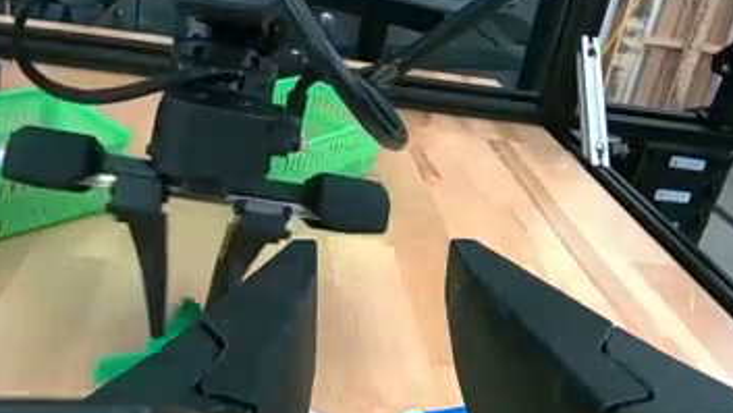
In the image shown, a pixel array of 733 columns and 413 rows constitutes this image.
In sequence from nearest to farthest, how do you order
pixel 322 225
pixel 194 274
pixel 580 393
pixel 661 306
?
pixel 580 393 → pixel 322 225 → pixel 194 274 → pixel 661 306

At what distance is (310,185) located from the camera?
0.35 meters

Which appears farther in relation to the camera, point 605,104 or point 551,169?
point 605,104

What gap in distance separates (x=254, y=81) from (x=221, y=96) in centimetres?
1.7

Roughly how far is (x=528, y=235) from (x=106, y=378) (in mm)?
351

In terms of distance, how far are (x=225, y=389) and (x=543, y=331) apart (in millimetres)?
35

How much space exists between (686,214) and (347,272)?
587 mm

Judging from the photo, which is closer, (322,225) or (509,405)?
(509,405)

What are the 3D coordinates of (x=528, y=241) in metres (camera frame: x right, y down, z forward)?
(0.126, 0.027, 0.543)

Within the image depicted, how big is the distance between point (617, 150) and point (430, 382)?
1.762 ft

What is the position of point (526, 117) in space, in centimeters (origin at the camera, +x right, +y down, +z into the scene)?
(18.7, -10.7, 80.6)

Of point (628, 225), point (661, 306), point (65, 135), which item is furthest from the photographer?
point (628, 225)

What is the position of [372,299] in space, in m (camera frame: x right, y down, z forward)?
(0.003, 0.057, 0.426)

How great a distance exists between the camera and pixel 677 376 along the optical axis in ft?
0.22

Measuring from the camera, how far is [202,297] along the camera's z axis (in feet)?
1.29

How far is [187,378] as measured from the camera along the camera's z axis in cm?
6.2

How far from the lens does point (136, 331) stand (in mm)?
354

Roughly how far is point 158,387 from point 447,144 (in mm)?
659

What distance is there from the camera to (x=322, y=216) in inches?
13.29

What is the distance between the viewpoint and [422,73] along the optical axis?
32.73 inches

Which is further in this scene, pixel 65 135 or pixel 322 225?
pixel 322 225

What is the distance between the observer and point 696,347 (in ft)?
1.51

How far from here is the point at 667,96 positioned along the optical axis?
11.739ft
